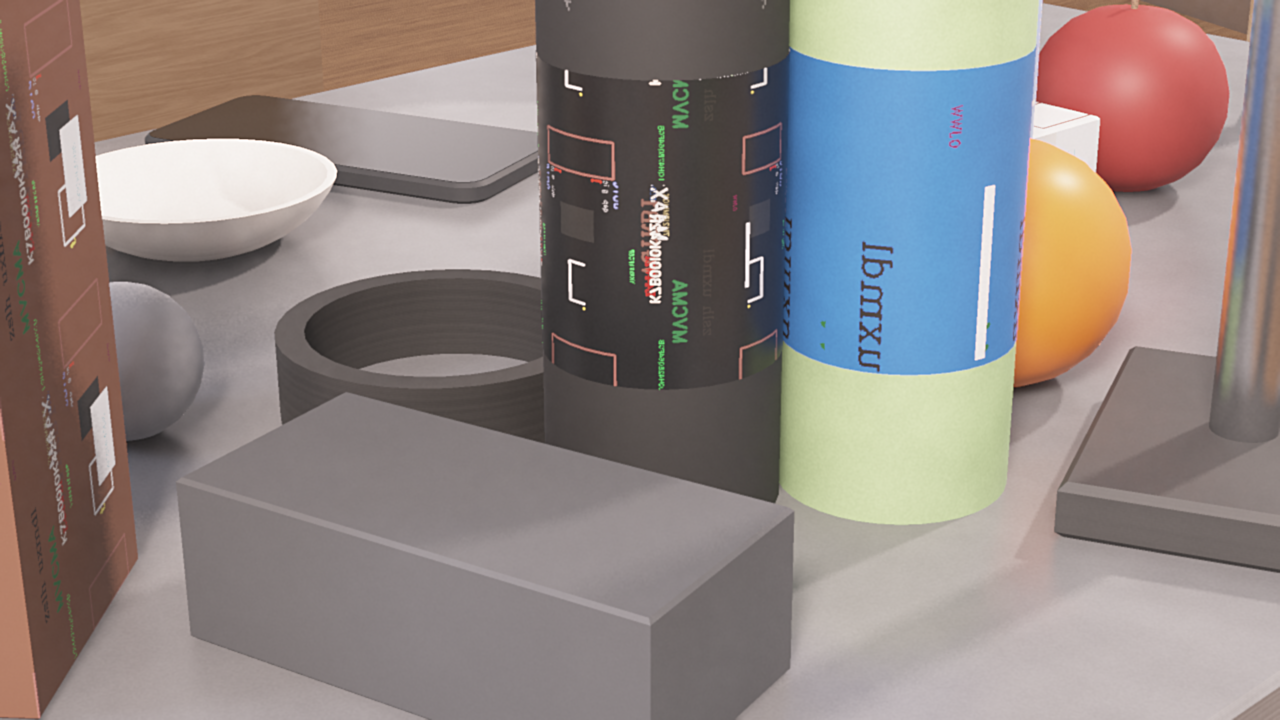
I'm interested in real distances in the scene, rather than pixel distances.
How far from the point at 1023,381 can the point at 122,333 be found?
0.245 metres

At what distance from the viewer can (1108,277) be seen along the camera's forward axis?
22.49 inches

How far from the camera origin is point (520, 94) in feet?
2.974

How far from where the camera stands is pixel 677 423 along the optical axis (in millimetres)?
501

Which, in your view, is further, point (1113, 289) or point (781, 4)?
point (1113, 289)

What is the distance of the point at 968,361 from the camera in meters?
0.508

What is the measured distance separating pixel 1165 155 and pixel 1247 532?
0.277 metres

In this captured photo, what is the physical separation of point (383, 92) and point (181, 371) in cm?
37.6

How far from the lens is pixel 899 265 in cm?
49.5

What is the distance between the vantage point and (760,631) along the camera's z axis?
437 millimetres

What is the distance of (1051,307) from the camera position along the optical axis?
564mm

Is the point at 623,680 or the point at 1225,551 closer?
the point at 623,680

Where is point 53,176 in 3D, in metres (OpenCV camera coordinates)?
(-0.123, -0.038, 0.438)

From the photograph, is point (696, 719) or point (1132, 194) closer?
point (696, 719)

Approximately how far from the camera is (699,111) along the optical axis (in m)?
0.473

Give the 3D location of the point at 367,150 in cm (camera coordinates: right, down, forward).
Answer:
(-10.4, -8.0, 79.8)

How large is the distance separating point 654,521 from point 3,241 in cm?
14.1
